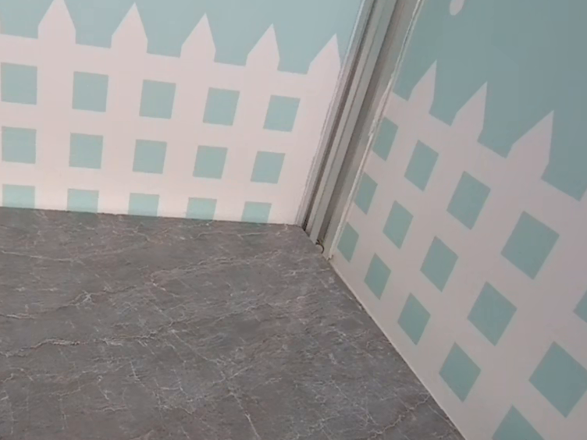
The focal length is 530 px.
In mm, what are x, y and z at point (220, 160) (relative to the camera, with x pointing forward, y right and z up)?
(520, -74, 54)

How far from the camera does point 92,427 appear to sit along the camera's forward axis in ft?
0.81

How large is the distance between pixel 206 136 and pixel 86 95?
0.12 metres

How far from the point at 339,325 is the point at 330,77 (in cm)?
23.1

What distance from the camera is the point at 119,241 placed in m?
0.41

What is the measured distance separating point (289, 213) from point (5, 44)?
311 millimetres

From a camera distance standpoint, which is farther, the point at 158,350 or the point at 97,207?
the point at 97,207

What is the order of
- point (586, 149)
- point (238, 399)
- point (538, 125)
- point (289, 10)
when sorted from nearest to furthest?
point (238, 399) < point (586, 149) < point (538, 125) < point (289, 10)

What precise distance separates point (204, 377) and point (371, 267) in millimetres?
245

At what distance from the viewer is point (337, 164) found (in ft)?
1.79

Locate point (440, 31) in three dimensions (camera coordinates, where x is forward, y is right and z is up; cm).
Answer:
(46.7, 10.3, 13.1)

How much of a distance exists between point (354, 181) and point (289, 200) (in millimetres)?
66

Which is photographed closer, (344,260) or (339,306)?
(339,306)

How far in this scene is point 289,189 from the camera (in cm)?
56.3

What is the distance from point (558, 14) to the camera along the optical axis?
0.38 m

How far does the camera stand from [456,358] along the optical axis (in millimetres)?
418

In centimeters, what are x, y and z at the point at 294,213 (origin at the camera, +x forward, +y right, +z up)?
(57.7, -0.4, 0.5)

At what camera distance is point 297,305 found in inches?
16.10

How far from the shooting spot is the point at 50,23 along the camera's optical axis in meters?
0.41

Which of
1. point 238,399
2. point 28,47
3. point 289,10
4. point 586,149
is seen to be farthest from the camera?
point 289,10

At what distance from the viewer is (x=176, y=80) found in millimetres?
472

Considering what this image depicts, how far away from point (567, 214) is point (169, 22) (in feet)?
1.03

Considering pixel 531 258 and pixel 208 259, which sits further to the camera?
pixel 208 259
